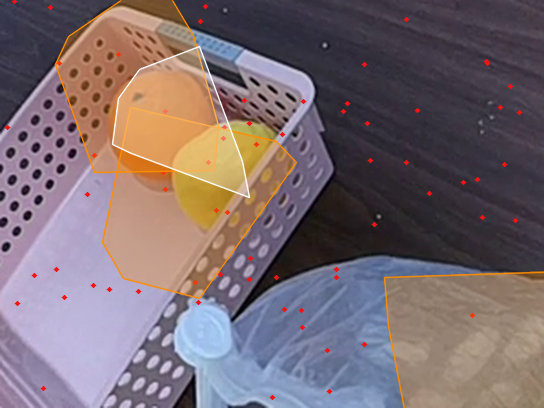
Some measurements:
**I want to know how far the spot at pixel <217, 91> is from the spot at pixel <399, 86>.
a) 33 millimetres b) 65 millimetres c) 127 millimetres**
c

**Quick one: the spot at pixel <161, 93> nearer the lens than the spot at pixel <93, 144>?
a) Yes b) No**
a

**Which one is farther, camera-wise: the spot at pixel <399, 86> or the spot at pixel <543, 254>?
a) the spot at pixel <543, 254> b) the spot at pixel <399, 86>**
b

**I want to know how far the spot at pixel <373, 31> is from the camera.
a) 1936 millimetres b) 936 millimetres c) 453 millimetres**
c

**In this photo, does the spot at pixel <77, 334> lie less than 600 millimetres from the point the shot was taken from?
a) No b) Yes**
b

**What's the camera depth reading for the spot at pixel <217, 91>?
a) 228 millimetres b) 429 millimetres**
b

